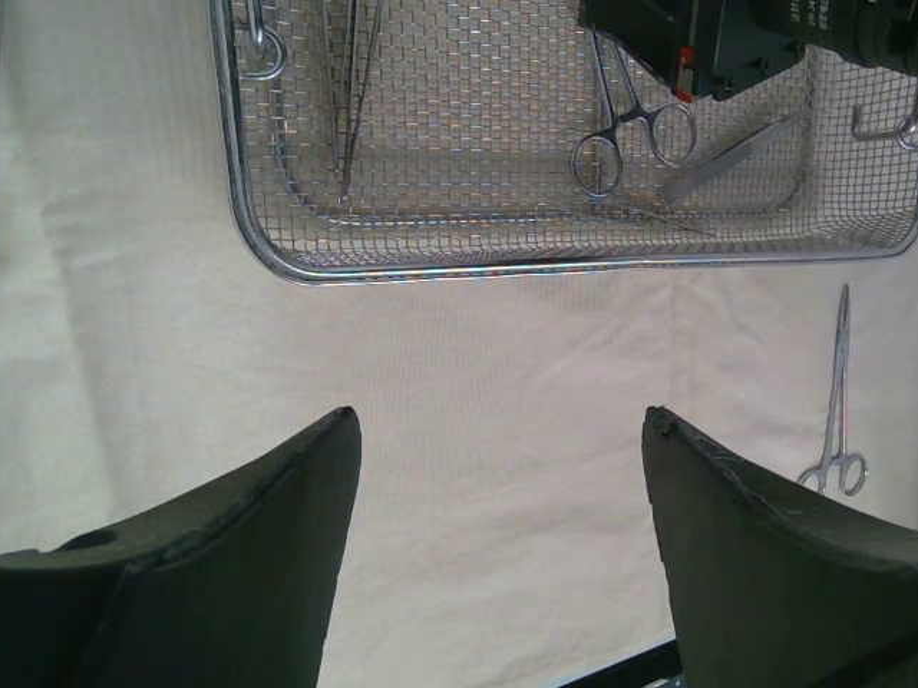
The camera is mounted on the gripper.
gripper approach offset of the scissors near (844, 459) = 140 mm
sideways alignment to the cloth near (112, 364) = left: 153 mm
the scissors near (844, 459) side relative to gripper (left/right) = right
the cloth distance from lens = 240 mm
